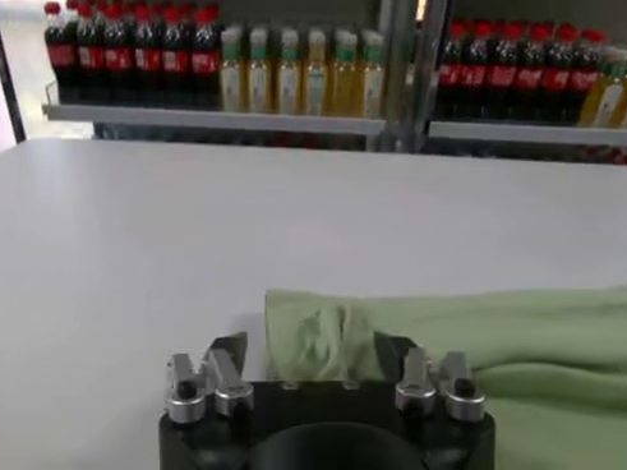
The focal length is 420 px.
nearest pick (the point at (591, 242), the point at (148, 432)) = point at (148, 432)
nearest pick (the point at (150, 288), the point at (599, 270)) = point at (150, 288)
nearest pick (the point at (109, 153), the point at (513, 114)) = point at (109, 153)
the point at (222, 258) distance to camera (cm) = 34.3
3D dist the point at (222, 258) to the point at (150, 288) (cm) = 6.5
